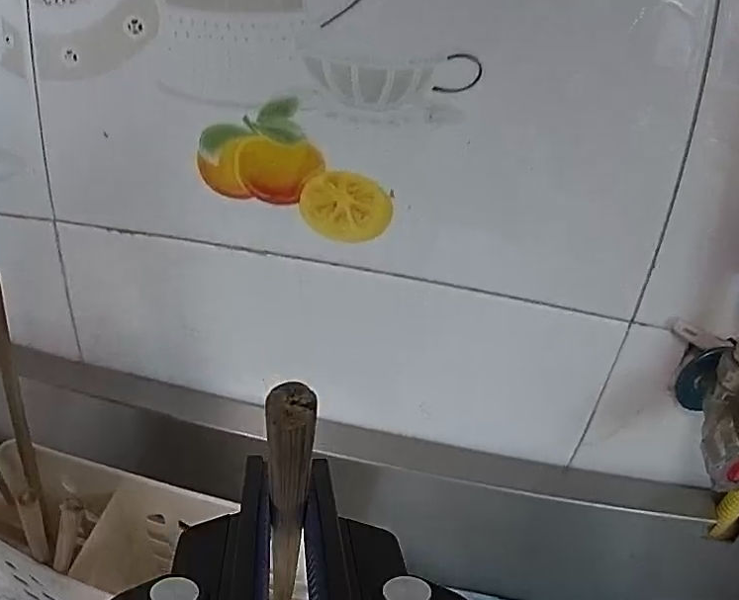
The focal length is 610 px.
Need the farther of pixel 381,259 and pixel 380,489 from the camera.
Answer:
Pixel 380,489.
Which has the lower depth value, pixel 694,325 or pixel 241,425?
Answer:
It's pixel 694,325.
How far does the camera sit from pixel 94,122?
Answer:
0.287 meters.
